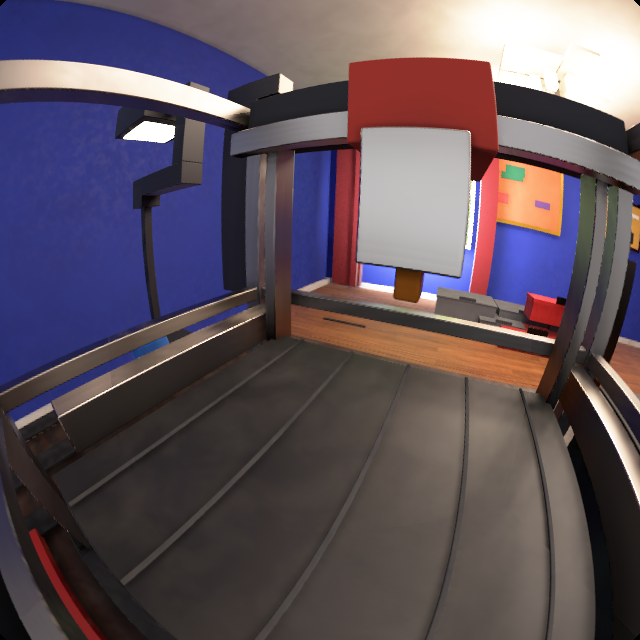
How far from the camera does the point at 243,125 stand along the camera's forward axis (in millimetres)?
275

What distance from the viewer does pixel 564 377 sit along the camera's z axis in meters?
0.198

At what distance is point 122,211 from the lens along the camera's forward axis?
1487 mm

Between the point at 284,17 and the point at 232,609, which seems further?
the point at 284,17

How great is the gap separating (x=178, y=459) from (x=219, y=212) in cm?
264.5

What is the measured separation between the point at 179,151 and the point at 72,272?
5.165ft

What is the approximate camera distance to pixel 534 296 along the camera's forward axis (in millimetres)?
2256

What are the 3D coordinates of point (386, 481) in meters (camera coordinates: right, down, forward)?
(0.044, 0.107, 0.153)

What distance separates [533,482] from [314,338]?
8.067 feet

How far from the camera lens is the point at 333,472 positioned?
161 millimetres

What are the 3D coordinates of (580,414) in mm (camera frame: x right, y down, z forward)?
(258, 93, 166)

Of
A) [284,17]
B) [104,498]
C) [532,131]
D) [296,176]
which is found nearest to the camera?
[104,498]

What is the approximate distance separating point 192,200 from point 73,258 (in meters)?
1.160

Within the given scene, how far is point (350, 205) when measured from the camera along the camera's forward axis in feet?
13.386

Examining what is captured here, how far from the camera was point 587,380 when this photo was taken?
186 mm

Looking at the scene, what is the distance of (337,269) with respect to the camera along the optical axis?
4.537 m

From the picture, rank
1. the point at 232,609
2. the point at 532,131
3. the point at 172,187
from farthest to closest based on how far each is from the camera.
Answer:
the point at 172,187, the point at 532,131, the point at 232,609

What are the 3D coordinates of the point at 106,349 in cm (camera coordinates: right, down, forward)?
(-19.8, 2.7, 19.4)

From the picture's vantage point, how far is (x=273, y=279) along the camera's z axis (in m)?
0.326

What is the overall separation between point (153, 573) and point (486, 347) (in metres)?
3.019

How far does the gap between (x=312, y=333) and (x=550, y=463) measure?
2.562m

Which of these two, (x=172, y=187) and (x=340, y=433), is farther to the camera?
(x=172, y=187)
